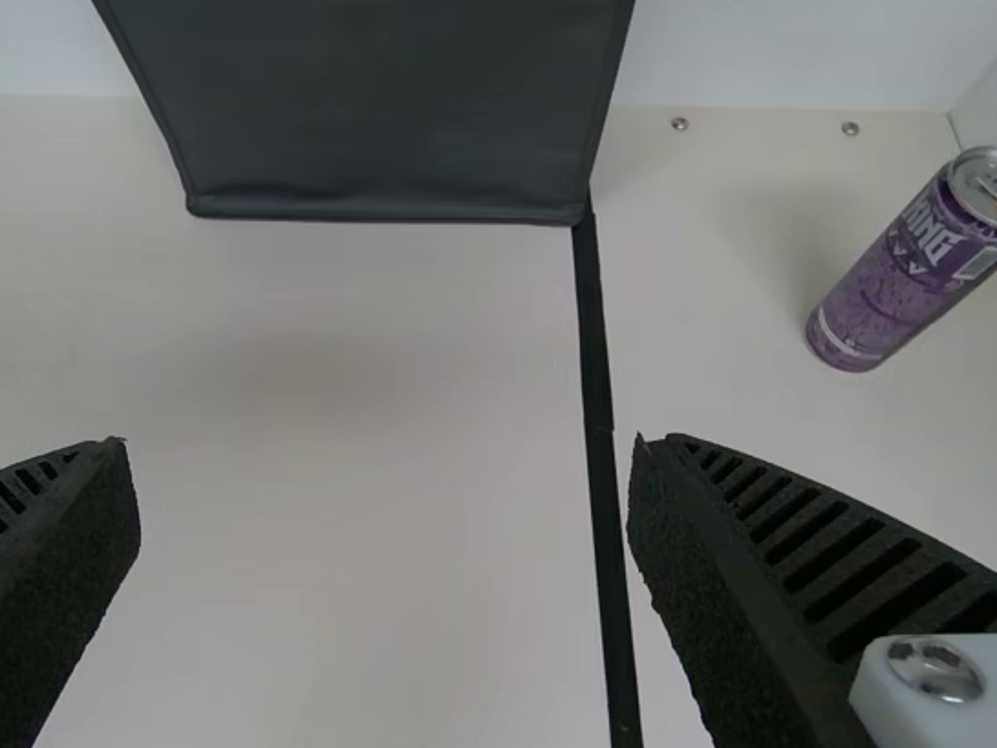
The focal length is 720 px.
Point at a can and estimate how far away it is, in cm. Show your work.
Pixel: (955, 233)
Edges: (889, 229), (963, 296)
Size in the image = sqrt((963 - 889)^2 + (296 - 229)^2) = 100 px
True size ≈ 5.5 cm
Depth = focal length * true size / size in the image = 720 * 5.5 / 100 = 39.6 cm
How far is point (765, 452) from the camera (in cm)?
46.1
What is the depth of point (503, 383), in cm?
48.0
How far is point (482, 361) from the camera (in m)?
0.487
